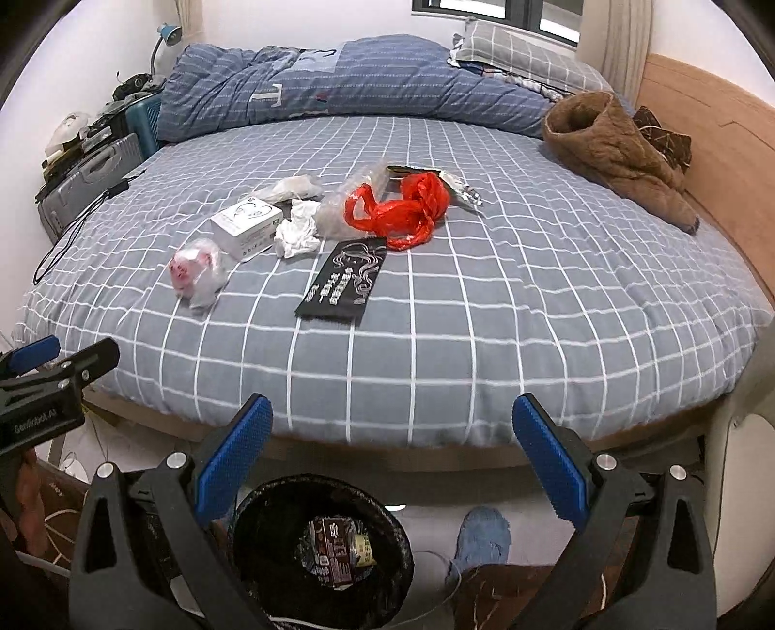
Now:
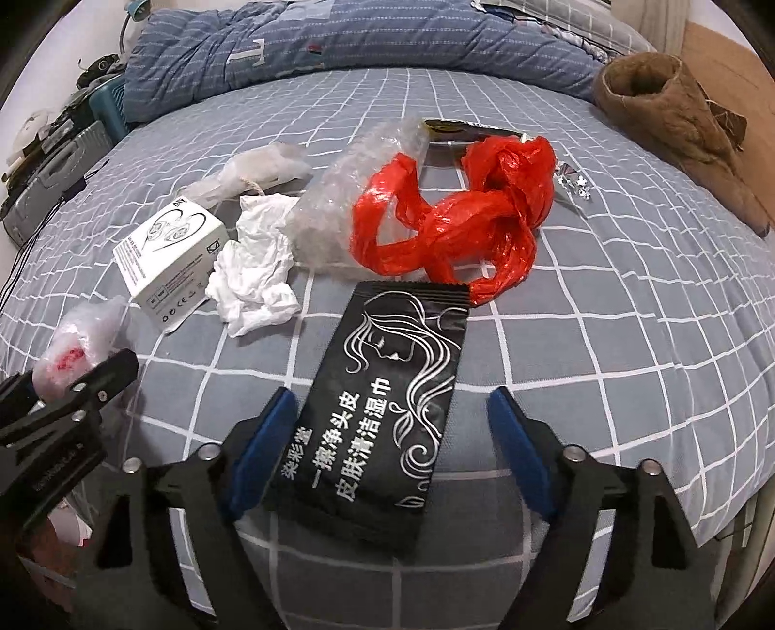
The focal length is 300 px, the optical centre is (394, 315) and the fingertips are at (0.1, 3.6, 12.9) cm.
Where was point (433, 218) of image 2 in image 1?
[376, 209]
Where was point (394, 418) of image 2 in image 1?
[353, 279]
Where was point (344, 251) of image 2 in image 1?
[340, 225]
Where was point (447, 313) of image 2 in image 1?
[378, 249]
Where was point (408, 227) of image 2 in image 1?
[368, 215]
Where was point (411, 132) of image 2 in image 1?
[378, 172]
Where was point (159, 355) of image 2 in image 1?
[240, 270]
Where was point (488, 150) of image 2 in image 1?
[412, 181]
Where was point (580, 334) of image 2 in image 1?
[453, 261]
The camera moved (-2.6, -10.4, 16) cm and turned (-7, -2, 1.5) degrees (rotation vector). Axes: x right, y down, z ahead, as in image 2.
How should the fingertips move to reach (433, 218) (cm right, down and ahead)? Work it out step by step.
Same point in image 1: (376, 209)
Lens distortion: too large to triangulate
Estimated depth ≈ 11.8 cm
Right of the camera ≈ 1.6 cm
Down from the camera ≈ -4.0 cm
Offset = (right, down, depth) - fingertips = (1.6, -4.0, 11.8) - (0.1, 3.6, 12.9) = (1.5, -7.6, -1.1) cm
Between the fingers? no
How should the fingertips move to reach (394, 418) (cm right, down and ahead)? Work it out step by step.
Same point in image 1: (353, 279)
Lens distortion: small
Without the rotation = (353, 279) rotated by (7, 2, -1.5) degrees = (361, 242)
Shift in y = 242 - 418 = -176 px
Pixels from centre = 242 - 315 = -73 px
Depth = (focal length * move down - pixels from centre * move ahead) / shift = (300 * (-10.4) - (-73) * 16) / (-176) = (-3120 - (-1168)) / (-176) = -1952 / (-176) = 11.1 cm
Right of the camera ≈ 0.0 cm
Down from the camera ≈ 4.0 cm
Offset = (right, down, depth) - fingertips = (0.0, 4.0, 11.1) - (0.1, 3.6, 12.9) = (-0.1, 0.4, -1.8) cm
Between the fingers? yes
